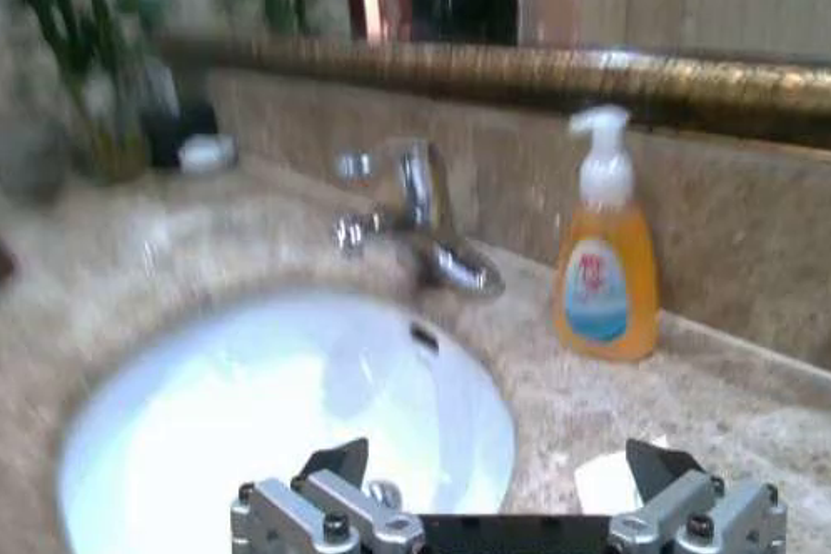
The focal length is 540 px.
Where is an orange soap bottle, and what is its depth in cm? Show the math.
Position in the image: (608, 276)
Edges: (566, 234), (648, 234)
Size in pixels = 648 - 566 = 82 px
Real size ≈ 6.6 cm
Distance from the camera = focal length * real size / size in pixels = 540 * 6.6 / 82 = 43.5 cm
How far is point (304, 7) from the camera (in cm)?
117.0
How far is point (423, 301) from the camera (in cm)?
59.4
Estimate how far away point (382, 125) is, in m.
0.732
